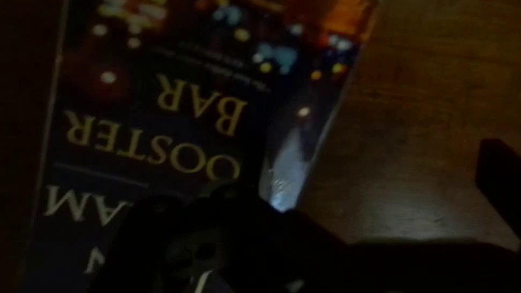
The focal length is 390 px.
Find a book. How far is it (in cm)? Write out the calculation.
Position in the image: (215, 31)
Opposite edges: (51, 94), (325, 133)
Size in pixels = √((325 - 51)² + (133 - 94)²) = 277 px
Real size ≈ 10.7 cm
Distance = focal length · real size / size in pixels = 390 · 10.7 / 277 = 15.1 cm
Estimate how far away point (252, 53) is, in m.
0.149
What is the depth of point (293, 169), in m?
0.173
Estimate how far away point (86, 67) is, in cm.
14.4
